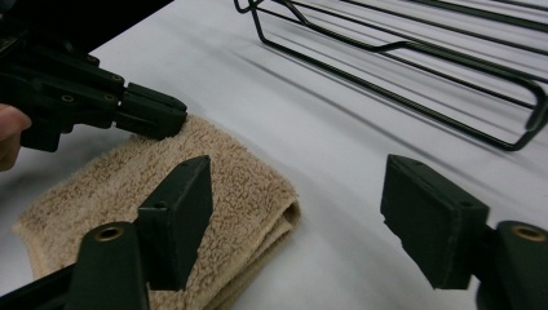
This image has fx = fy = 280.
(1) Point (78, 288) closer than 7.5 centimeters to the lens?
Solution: yes
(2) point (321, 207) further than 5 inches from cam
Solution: yes
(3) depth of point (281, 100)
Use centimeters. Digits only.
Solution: 20.4
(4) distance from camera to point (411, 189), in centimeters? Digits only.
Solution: 8.1
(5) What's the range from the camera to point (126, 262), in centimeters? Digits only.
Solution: 5.5
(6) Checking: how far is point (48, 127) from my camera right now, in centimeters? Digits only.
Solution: 15.0
